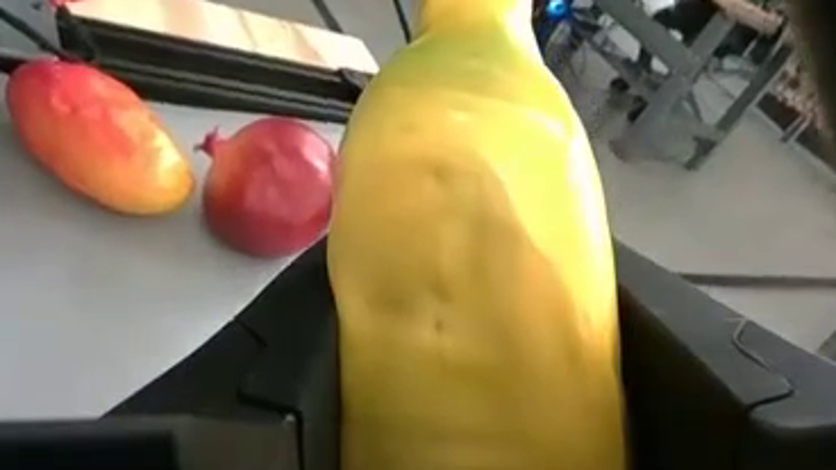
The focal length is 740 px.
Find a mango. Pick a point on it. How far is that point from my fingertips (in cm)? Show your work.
Where the fingertips would meet: pixel (486, 267), depth: about 10.9 cm
Mango: pixel (101, 135), depth: about 38.7 cm
Ahead = object depth - fingertip depth = 38.7 - 10.9 = 27.8 cm
Right of the fingertips: about -17.4 cm
Down from the fingertips: about -2.2 cm
Total distance = sqrt(ahead^2 + right^2 + down^2) = sqrt(27.8^2 + (-17.4)^2 + (-2.2)^2) = 32.9 cm
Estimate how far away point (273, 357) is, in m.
0.068
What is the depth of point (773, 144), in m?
4.430
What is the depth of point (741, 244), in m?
3.057
